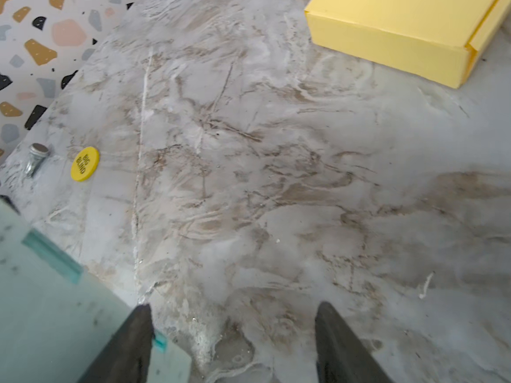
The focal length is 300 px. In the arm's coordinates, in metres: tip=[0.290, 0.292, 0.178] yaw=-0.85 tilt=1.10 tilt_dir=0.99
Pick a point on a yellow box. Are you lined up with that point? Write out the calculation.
Yellow box: pixel (412, 3)
Spot straight below the gripper: (330, 336)
Error right in the image ~ 0.119 m
Error up in the image ~ 0.225 m
Image right, in the arm's axes = (cos(yaw), sin(yaw)) = (cos(-0.85), sin(-0.85)) = (0.660, -0.751)
Image up, in the arm's axes = (-sin(yaw), cos(yaw)) = (0.751, 0.660)
Move = error right * image right + error up * image up = 0.119 * (0.660, -0.751) + 0.225 * (0.751, 0.660) = (0.248, 0.059) m
Goal = tip + move = (0.290, 0.292) + (0.248, 0.059) = (0.538, 0.351) m
Length of the move = sqrt(0.248**2 + 0.059**2) = 0.255 m
Lined up (within 0.02 m)? 0.255 >= 0.02, so no
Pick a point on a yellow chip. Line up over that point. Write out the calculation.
Yellow chip: pixel (85, 164)
Spot straight below the gripper: (330, 336)
Error right in the image ~ -0.308 m
Error up in the image ~ 0.205 m
Image right, in the arm's axes = (cos(yaw), sin(yaw)) = (cos(-0.85), sin(-0.85)) = (0.660, -0.751)
Image up, in the arm's axes = (-sin(yaw), cos(yaw)) = (0.751, 0.660)
Move = error right * image right + error up * image up = -0.308 * (0.660, -0.751) + 0.205 * (0.751, 0.660) = (-0.049, 0.367) m
Goal = tip + move = (0.290, 0.292) + (-0.049, 0.367) = (0.241, 0.659) m
Length of the move = sqrt((-0.049)**2 + 0.367**2) = 0.370 m
Lined up before the move (within 0.02 m)? 0.370 >= 0.02, so no
